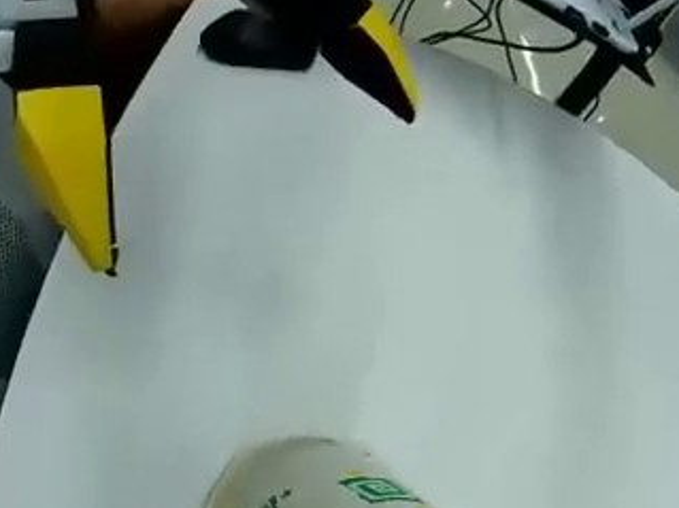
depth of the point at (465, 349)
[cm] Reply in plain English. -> The depth of the point at (465, 349) is 29.7 centimetres.
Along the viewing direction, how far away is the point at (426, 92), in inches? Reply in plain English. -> The range from the camera to the point at (426, 92) is 16.2 inches.
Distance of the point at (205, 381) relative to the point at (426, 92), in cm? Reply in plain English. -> Straight-line distance, the point at (426, 92) to the point at (205, 381): 33.2 centimetres.
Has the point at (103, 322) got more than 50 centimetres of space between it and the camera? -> Nope.
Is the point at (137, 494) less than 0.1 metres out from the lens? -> Nope.
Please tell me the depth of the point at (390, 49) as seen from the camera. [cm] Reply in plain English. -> The depth of the point at (390, 49) is 16.7 centimetres.
